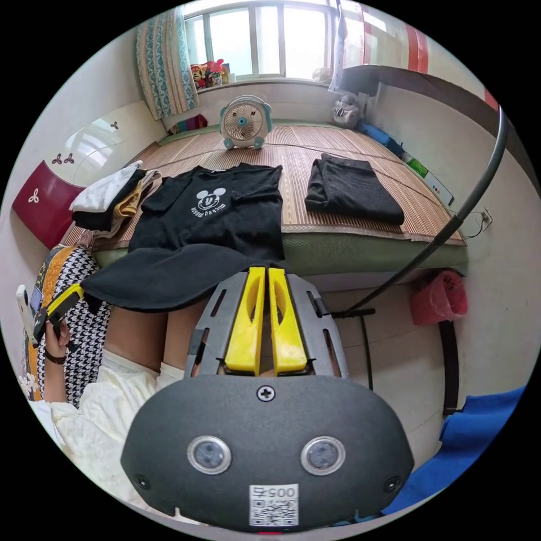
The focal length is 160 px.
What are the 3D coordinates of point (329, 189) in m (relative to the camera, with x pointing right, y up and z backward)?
(0.222, 0.326, -0.539)

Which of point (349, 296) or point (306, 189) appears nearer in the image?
point (306, 189)

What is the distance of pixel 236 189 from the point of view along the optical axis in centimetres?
64.2

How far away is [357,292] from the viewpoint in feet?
3.471

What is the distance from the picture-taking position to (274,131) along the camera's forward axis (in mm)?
1145

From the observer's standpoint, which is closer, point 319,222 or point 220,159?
point 319,222

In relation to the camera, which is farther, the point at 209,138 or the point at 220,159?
the point at 209,138

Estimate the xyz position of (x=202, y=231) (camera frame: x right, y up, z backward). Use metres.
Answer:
(-0.268, 0.159, -0.553)

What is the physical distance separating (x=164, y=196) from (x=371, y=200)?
0.960m

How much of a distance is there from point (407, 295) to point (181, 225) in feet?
5.335

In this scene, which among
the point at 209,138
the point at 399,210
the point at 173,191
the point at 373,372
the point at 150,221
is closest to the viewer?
the point at 399,210

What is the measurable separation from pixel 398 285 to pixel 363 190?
927mm

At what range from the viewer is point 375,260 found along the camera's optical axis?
1.781 feet

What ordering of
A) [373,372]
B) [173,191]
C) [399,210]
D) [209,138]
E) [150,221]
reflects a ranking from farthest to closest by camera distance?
1. [209,138]
2. [373,372]
3. [173,191]
4. [150,221]
5. [399,210]

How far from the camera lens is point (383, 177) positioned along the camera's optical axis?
0.705 meters

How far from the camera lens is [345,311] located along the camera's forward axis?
37.76 inches

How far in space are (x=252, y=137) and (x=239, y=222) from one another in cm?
77.5

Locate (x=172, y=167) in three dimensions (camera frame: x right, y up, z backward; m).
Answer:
(-0.738, 0.774, -0.865)

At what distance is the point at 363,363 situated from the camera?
32.85 inches

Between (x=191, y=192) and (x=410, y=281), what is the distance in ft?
5.534

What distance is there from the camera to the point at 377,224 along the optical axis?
0.533 metres

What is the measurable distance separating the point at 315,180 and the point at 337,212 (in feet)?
0.696

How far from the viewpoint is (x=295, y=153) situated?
32.54 inches
